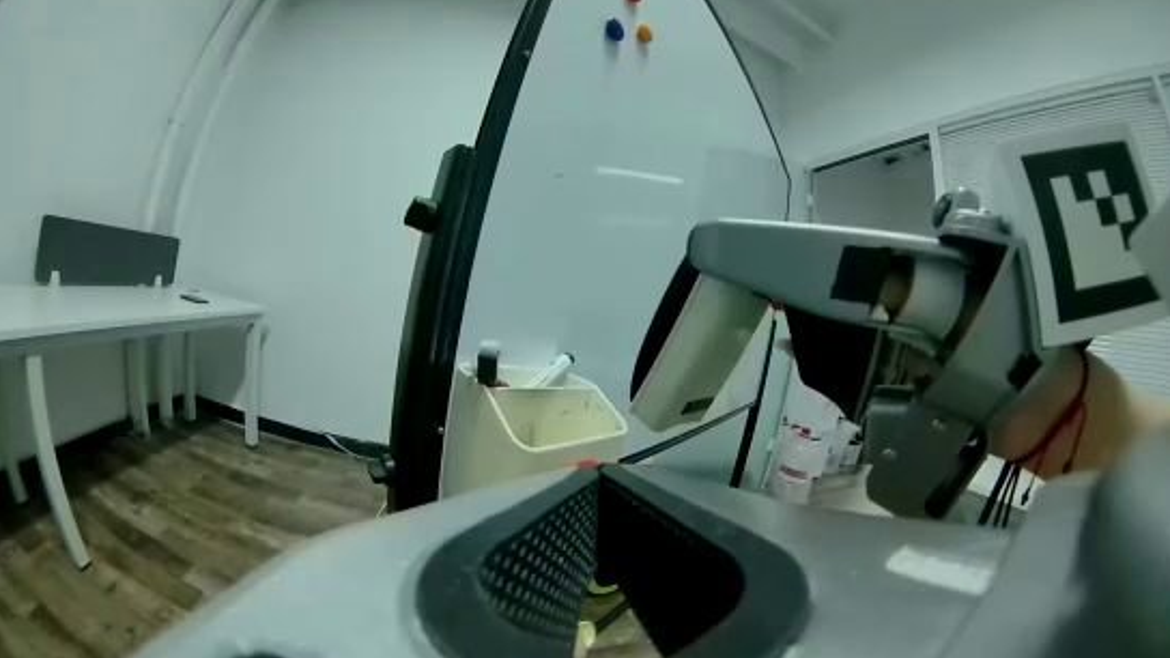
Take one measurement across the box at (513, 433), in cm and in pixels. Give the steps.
True size ≈ 14.2 cm
Edges: (445, 431), (624, 438)
Apparent size = √((624 − 445)² + (438 − 431)²) = 179 px
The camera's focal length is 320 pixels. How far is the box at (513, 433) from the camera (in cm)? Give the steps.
Depth = focal length × true size / apparent size = 320 × 14.2 / 179 = 25.4 cm
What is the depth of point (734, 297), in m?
0.139
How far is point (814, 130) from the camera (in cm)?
193.6
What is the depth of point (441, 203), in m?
0.216
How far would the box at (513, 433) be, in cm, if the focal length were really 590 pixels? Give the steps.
Depth = focal length × true size / apparent size = 590 × 14.2 / 179 = 46.8 cm
